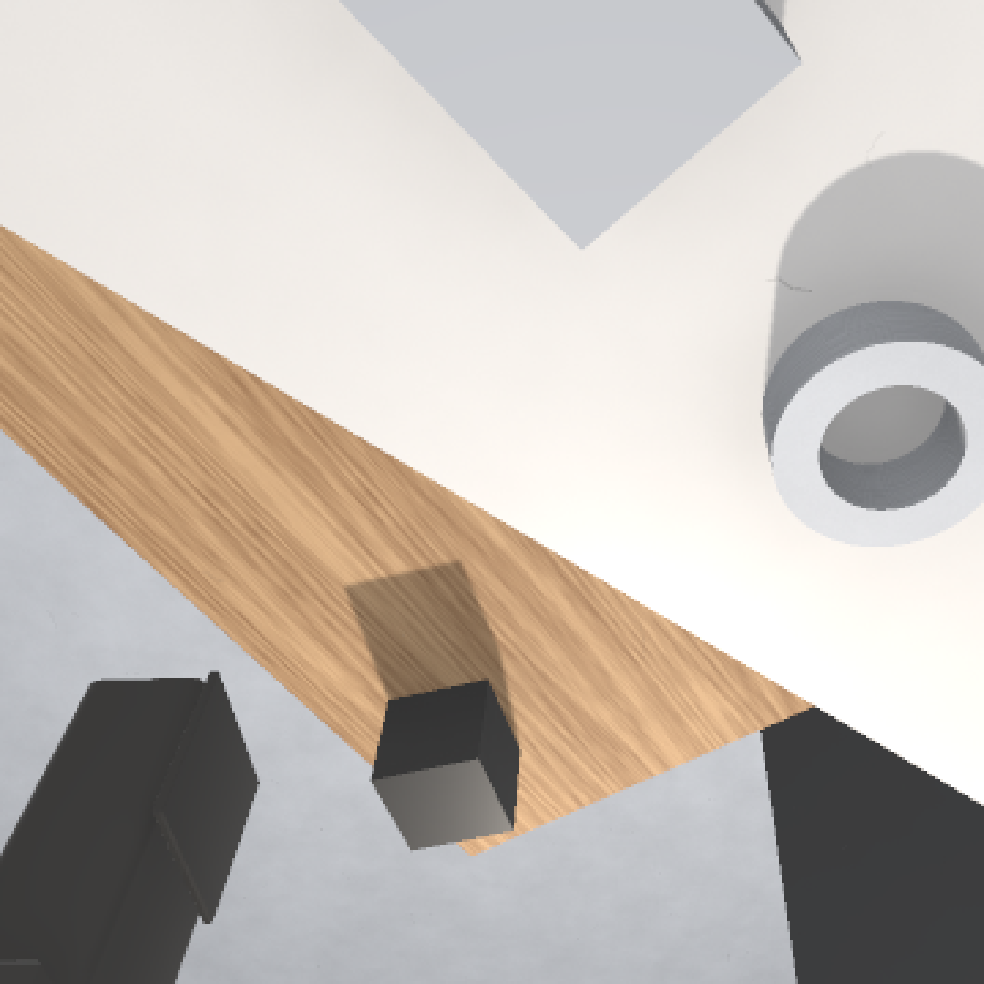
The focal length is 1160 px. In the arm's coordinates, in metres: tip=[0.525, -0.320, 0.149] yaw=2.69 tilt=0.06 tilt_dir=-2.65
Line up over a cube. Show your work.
Cube: at (446, 766)
Spot straight below the gripper: (644, 202)
Offset right in the picture ≈ -0.055 m
Offset up in the picture ≈ -0.134 m
Picture right, in the arm's axes = (cos(yaw), sin(yaw)) = (cos(2.69), sin(2.69)) = (-0.900, 0.436)
Picture up, in the arm's axes = (-sin(yaw), cos(yaw)) = (-0.436, -0.900)
Move = offset right × picture right + offset up × picture up = -0.055 × (-0.900, 0.436) + (-0.134) × (-0.436, -0.900) = (0.108, 0.097) m
Target = tip + move = (0.525, -0.320) + (0.108, 0.097) = (0.633, -0.223) m
Length of the move = √(0.108² + 0.097²) = 0.145 m
Lined up already (within 0.02 m)? 0.145 ≥ 0.02, so no
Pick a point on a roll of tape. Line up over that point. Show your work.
Roll of tape: at (911, 479)
Spot straight below the gripper: (644, 202)
Offset right in the picture ≈ 0.059 m
Offset up in the picture ≈ -0.065 m
Picture right, in the arm's axes = (cos(yaw), sin(yaw)) = (cos(2.69), sin(2.69)) = (-0.900, 0.436)
Picture up, in the arm's axes = (-sin(yaw), cos(yaw)) = (-0.436, -0.900)
Move = offset right × picture right + offset up × picture up = 0.059 × (-0.900, 0.436) + (-0.065) × (-0.436, -0.900) = (-0.025, 0.084) m
Target = tip + move = (0.525, -0.320) + (-0.025, 0.084) = (0.500, -0.236) m
Length of the move = √((-0.025)² + 0.084²) = 0.088 m
Lined up already (within 0.02 m)? 0.088 ≥ 0.02, so no
